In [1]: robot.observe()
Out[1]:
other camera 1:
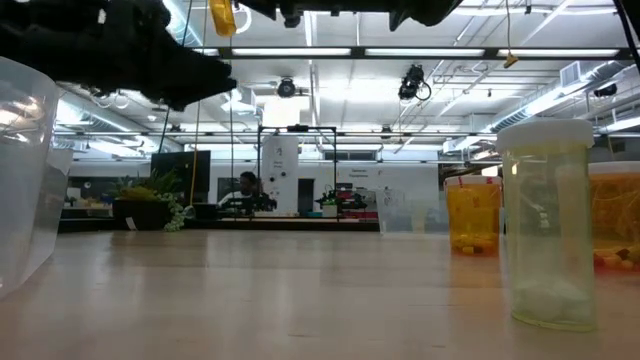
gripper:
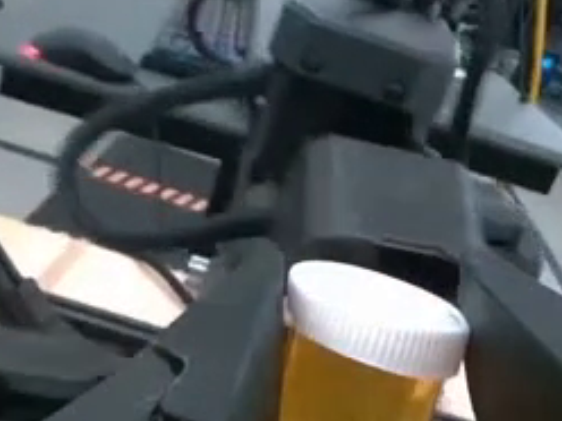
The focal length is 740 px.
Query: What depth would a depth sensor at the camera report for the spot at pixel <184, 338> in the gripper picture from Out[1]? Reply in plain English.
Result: It's roughly 7.6 cm from the lens.
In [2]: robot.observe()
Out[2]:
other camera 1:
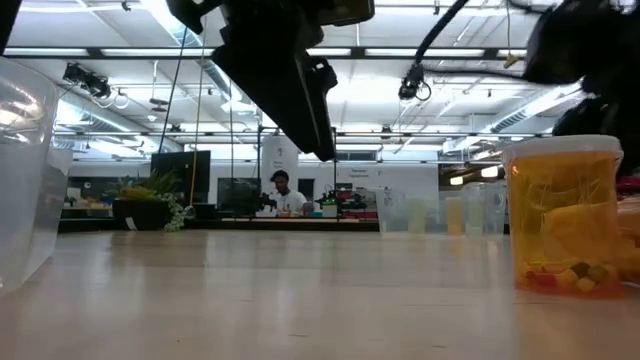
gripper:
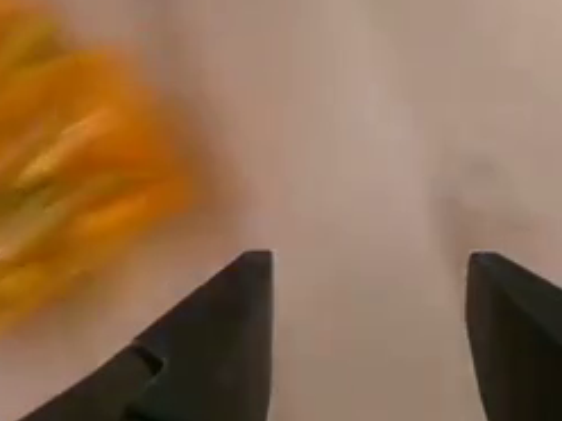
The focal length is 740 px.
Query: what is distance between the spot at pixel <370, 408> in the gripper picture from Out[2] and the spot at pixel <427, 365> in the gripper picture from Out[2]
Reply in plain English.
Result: About 1.5 cm, straight-line.
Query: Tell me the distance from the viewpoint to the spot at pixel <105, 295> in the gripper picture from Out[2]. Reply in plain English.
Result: 16.5 cm or so.
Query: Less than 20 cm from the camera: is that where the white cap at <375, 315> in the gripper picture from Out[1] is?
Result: yes
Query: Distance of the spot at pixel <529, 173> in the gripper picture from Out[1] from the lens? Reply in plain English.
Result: It's roughly 92.2 cm from the lens.
